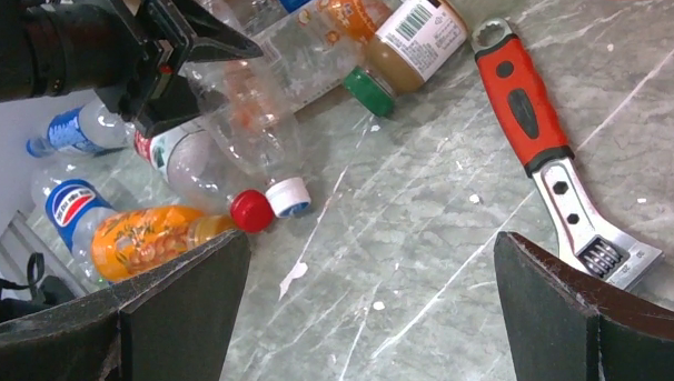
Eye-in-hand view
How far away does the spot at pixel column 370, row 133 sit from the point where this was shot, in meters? About 0.39 meters.
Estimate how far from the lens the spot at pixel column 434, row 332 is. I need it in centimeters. 29 centimeters from the camera.
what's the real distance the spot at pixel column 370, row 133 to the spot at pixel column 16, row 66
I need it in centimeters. Looks like 23 centimeters.
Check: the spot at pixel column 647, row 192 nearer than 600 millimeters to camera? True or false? true
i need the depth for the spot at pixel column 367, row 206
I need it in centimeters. Maybe 36 centimeters.
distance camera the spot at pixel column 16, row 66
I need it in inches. It's 11 inches away.
